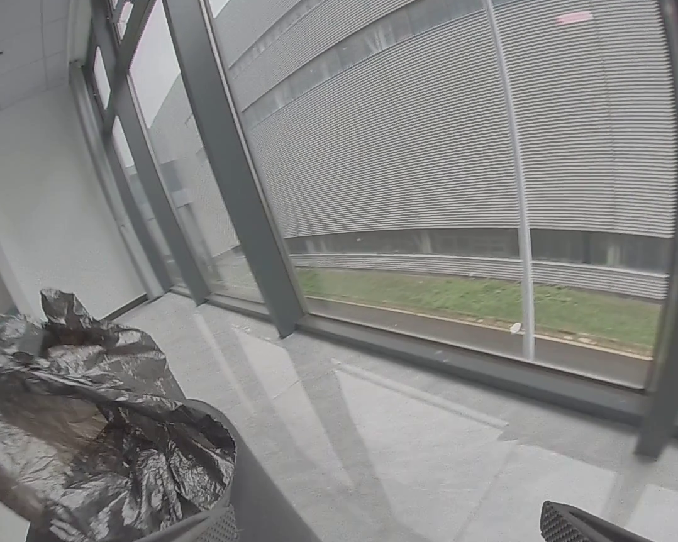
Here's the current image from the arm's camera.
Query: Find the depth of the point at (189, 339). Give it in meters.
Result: about 1.948 meters
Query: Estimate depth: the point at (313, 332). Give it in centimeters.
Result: about 146.1 centimeters
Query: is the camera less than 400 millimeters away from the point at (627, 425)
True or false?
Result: false
